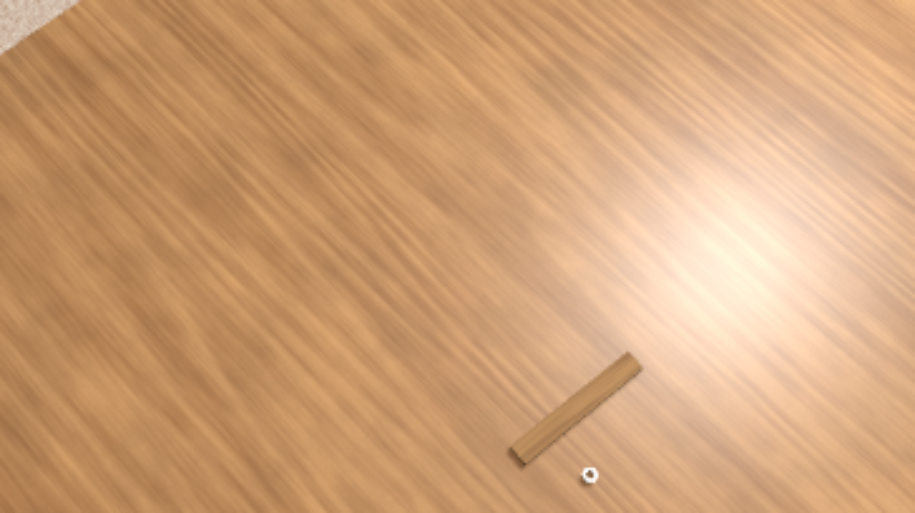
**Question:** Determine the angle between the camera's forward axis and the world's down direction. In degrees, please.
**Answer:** About 25°

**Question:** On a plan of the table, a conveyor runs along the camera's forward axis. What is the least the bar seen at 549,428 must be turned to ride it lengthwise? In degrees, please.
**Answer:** About 45°

